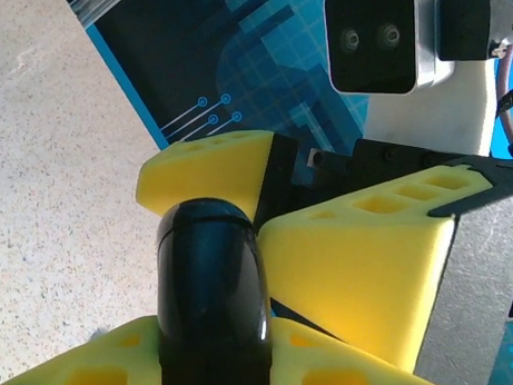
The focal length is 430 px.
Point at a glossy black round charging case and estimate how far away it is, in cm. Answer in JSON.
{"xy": [211, 309], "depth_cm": 6.8}
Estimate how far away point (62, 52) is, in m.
0.626
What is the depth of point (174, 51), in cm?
76.9
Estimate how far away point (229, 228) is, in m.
0.079
